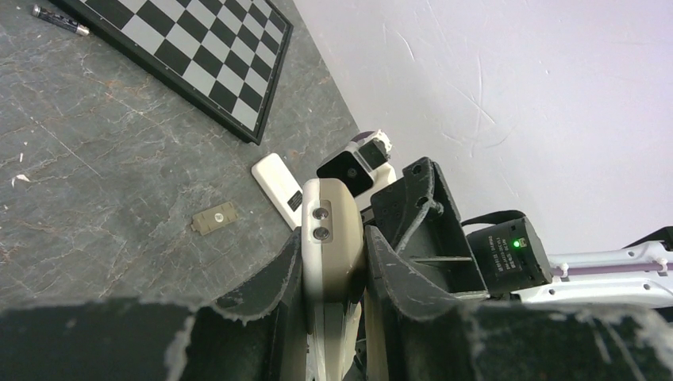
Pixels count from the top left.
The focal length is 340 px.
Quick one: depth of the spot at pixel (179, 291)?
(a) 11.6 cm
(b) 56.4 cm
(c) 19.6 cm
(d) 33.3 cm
(d)
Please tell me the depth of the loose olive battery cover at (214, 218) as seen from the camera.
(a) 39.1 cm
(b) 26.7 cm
(a)
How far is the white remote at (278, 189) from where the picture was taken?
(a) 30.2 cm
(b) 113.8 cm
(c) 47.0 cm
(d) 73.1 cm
(c)
